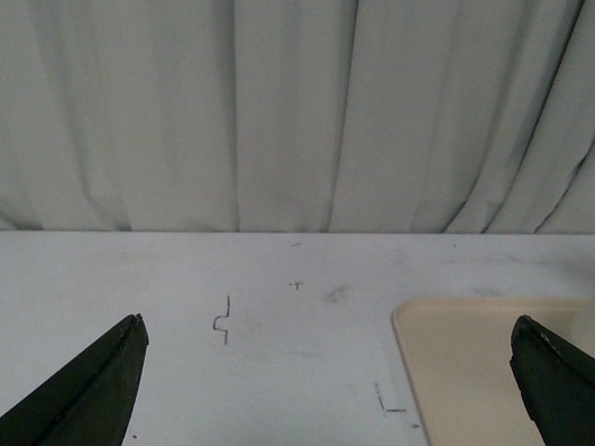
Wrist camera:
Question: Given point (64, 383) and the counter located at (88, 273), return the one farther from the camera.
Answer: the counter located at (88, 273)

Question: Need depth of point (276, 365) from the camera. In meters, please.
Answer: Close to 0.411 m.

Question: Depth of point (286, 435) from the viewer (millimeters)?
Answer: Roughly 349 mm.

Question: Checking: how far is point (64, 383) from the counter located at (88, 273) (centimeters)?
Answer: approx 49.1 cm

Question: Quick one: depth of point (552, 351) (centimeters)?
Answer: That's 8.8 cm.

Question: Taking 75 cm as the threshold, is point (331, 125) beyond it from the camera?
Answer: no

